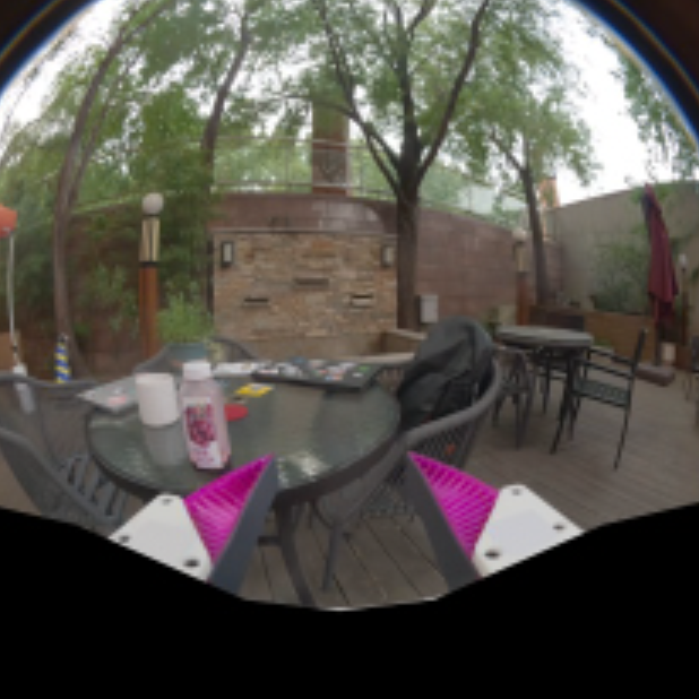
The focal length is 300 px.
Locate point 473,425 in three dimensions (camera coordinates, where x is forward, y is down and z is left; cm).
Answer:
(68.8, 19.4, -31.3)

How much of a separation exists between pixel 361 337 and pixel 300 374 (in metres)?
3.202

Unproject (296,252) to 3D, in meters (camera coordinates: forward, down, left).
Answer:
(3.483, -1.189, 0.645)

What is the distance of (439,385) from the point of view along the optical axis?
0.791 metres

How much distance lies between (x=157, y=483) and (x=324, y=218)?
374.5 centimetres

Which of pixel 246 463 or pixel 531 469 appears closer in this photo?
pixel 246 463

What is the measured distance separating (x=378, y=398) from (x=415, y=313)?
3.735 m

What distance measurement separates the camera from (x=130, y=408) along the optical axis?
0.565 meters

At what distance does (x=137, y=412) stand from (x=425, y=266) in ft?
13.915

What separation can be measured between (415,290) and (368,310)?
2.678 feet

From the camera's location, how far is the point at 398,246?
3935 mm

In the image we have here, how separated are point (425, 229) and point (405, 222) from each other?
1.451 feet

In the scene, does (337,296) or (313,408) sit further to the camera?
(337,296)

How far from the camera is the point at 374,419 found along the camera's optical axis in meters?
0.592

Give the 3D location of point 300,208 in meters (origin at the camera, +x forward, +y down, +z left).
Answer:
(3.423, -1.779, 0.616)

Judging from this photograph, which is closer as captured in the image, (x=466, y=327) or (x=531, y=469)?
(x=466, y=327)

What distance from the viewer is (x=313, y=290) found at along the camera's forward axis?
3.656m

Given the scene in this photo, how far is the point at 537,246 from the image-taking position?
4.565 m

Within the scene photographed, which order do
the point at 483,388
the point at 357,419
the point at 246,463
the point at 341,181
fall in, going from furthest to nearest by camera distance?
the point at 341,181 → the point at 483,388 → the point at 357,419 → the point at 246,463

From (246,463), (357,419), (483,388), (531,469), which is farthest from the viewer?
(531,469)

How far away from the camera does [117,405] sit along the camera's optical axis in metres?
0.525

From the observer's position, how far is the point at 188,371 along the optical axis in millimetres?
367

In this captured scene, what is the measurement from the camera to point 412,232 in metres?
3.924
